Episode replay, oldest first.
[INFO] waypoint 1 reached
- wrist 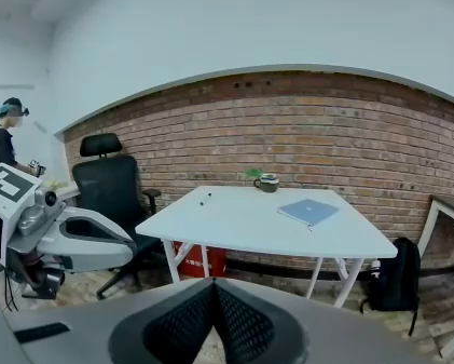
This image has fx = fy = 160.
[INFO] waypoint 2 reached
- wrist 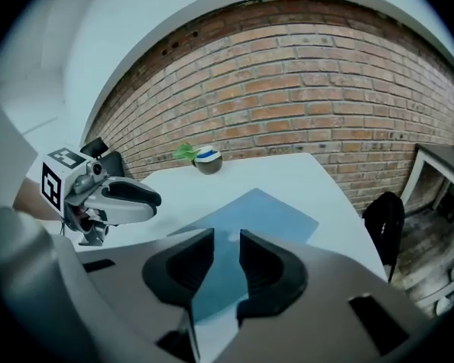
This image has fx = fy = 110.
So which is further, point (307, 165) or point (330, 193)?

point (307, 165)

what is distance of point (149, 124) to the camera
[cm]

62.8cm

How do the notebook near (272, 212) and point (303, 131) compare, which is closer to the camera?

the notebook near (272, 212)

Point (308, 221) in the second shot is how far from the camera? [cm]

16.3cm

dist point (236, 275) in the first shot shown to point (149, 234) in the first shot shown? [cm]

99.2cm

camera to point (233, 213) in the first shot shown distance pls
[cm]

60.4cm

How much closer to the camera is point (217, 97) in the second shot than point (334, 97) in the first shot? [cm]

39.8cm

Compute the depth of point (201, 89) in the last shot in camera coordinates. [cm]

44.1cm

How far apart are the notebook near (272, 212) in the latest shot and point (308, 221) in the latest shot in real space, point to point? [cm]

6.5cm

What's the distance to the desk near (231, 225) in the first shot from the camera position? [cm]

50.4cm

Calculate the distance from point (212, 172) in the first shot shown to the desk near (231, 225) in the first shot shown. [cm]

68.3cm

